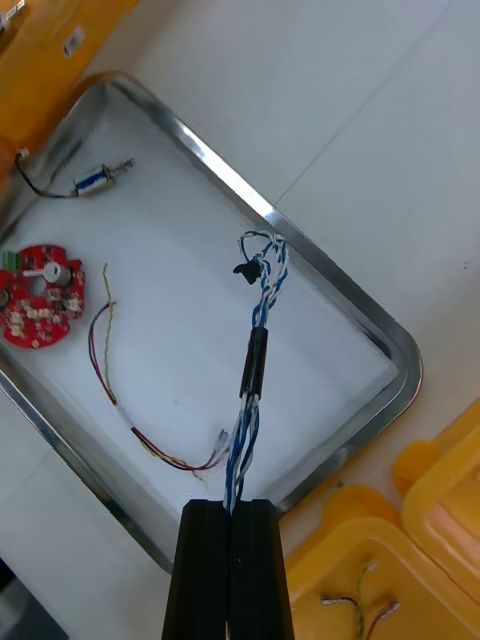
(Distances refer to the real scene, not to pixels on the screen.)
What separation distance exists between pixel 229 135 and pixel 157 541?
328 mm

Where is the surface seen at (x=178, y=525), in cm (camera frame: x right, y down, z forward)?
(-4.5, 17.3, 33.0)

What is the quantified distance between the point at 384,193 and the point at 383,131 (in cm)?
4.7

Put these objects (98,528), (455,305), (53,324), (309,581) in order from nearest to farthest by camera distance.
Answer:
(309,581), (455,305), (53,324), (98,528)

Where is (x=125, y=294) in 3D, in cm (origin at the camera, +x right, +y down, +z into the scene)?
(-8.9, -2.1, 33.1)

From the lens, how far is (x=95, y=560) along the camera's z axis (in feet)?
1.162

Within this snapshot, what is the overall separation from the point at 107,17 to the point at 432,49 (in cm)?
25.3

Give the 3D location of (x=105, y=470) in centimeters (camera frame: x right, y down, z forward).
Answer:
(-10.4, 12.5, 32.6)

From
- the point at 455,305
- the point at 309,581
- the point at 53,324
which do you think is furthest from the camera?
the point at 53,324

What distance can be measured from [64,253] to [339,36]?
0.280 metres

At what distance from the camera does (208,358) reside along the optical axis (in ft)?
1.053

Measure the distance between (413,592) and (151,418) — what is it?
0.245 metres

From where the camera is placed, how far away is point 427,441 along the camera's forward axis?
0.296 m

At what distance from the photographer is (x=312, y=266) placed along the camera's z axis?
0.284 m

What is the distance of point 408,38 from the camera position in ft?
0.957

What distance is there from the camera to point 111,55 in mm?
332

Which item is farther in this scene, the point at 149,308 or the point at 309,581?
the point at 149,308

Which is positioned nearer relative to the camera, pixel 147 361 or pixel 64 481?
pixel 147 361

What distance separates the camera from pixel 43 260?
34.0 cm

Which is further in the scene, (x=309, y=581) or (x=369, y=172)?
(x=369, y=172)

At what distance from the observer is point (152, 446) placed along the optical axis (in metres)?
0.331

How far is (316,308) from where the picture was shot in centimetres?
30.5

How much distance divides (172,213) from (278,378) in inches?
6.21
